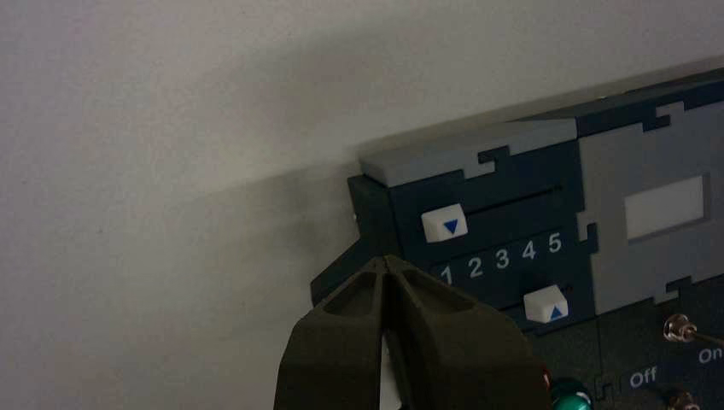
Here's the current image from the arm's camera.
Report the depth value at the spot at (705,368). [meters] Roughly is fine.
Roughly 0.22 m.
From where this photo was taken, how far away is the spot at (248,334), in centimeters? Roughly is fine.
Depth: 26 cm.
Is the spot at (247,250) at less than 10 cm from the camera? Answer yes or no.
No
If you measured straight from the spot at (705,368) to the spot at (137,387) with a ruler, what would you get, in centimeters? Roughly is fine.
37 cm
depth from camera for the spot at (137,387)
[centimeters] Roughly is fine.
Its depth is about 26 cm.
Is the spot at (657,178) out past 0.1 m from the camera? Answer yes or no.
Yes
